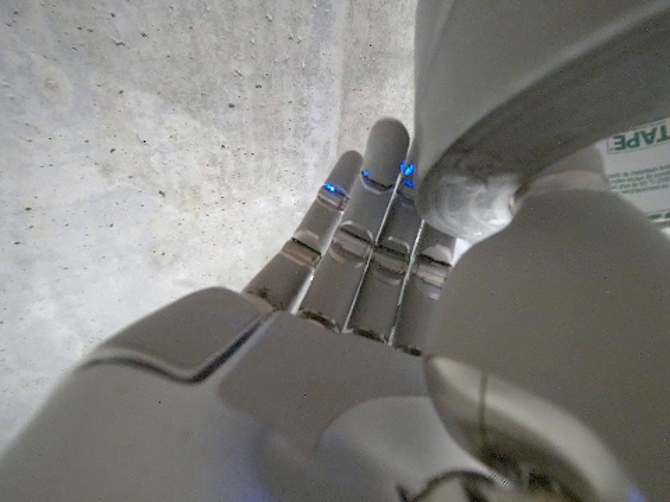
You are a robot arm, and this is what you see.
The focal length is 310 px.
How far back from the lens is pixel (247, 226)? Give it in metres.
around 0.743 m

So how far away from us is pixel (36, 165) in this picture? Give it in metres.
around 0.494 m

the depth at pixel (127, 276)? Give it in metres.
around 0.668 m

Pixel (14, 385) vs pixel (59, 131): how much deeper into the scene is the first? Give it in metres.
around 0.205 m

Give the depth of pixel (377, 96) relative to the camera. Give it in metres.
around 0.706 m

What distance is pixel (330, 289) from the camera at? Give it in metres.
around 0.107 m

